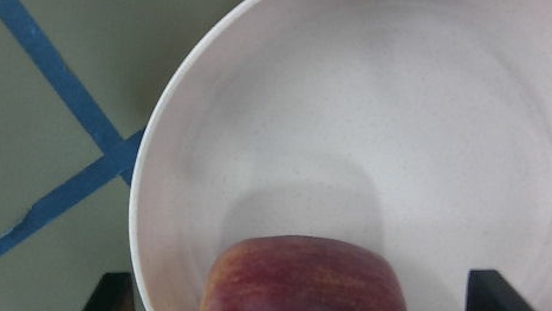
Find the left/right offset of the plate at pixel (x=439, y=105) relative to the tips of the gripper. Answer in centimeters.
right 5.7
how far ahead along the gripper direction is the plate at pixel (x=439, y=105)
Answer in centimeters. Leave out the unit.
6.7
To point directly at the plate at pixel (x=439, y=105), which way does the arm need to shift in the wrist camera view, upward or downward?
up
